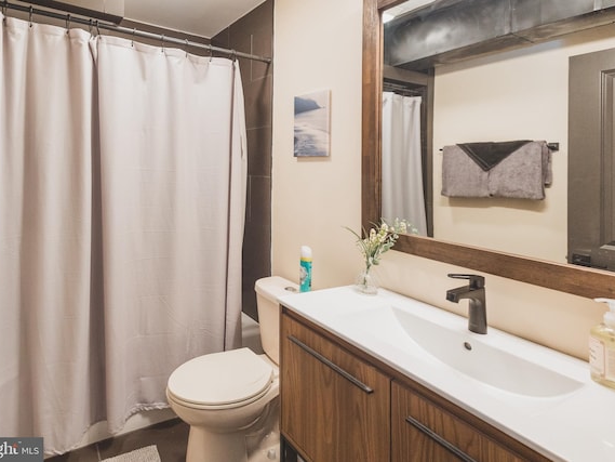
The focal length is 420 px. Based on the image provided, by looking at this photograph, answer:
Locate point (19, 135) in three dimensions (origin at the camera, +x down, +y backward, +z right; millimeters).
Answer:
(-402, -1777, -1213)

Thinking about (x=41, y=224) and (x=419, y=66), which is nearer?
(x=419, y=66)

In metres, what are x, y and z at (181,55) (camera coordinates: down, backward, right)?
(-0.88, -2.11, -0.64)

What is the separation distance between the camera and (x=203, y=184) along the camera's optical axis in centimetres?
222

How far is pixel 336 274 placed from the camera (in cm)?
195

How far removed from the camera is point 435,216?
1473 mm

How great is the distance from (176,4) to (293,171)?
4.27ft

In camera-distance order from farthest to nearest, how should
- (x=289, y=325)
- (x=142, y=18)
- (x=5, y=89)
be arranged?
(x=142, y=18), (x=5, y=89), (x=289, y=325)

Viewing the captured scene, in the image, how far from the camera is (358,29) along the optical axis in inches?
68.8

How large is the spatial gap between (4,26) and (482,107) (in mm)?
1889

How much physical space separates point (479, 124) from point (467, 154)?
0.32ft

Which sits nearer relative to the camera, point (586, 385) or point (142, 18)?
point (586, 385)

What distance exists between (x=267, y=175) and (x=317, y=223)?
1.91 feet

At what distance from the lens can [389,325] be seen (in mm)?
1424

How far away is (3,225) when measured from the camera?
5.78 ft

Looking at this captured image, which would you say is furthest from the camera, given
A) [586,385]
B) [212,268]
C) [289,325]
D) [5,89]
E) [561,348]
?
[212,268]

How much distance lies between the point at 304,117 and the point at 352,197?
54 cm

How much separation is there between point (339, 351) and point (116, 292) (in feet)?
4.13

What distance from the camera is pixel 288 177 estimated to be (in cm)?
229

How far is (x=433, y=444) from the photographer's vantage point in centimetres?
91

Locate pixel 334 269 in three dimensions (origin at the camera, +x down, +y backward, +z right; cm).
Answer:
(18, -196, 13)

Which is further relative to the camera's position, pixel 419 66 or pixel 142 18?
pixel 142 18

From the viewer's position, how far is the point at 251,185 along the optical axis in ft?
8.76
